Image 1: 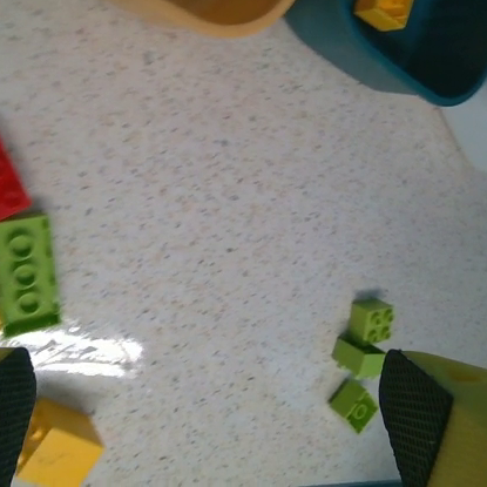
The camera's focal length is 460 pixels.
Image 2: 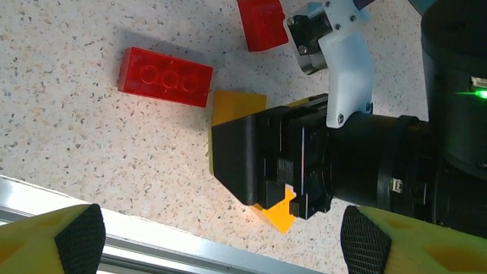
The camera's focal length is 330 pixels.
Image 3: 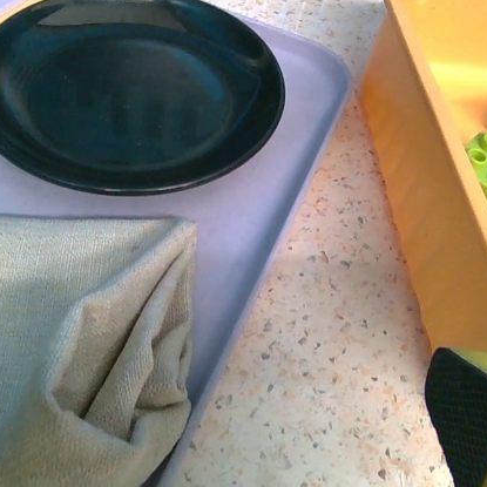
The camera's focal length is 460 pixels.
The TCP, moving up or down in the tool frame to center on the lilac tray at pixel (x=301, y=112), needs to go 0.5 centimeters up.
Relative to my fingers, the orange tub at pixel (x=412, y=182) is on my right.
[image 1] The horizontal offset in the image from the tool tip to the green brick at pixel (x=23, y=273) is 9.7 centimeters left.
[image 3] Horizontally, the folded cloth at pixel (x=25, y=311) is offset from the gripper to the left.
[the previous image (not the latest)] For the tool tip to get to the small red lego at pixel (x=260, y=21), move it 3.1 centimeters right, 0.7 centimeters up and 20.8 centimeters forward.
